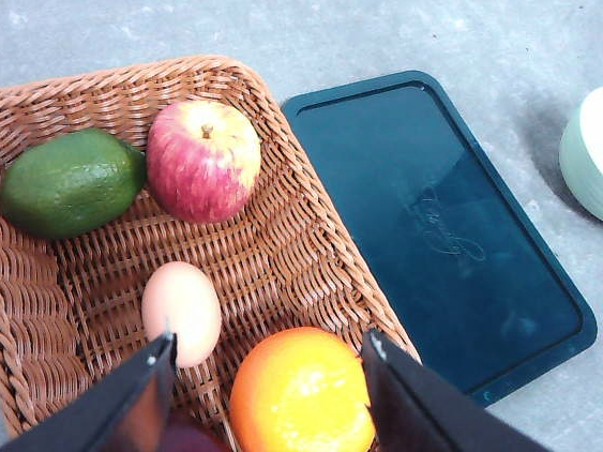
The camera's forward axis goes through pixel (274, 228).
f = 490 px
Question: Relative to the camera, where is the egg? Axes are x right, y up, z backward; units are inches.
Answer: -2.0, -1.6, -10.5

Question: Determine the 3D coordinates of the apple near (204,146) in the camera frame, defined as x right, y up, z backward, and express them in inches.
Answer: -1.6, 1.9, -10.9

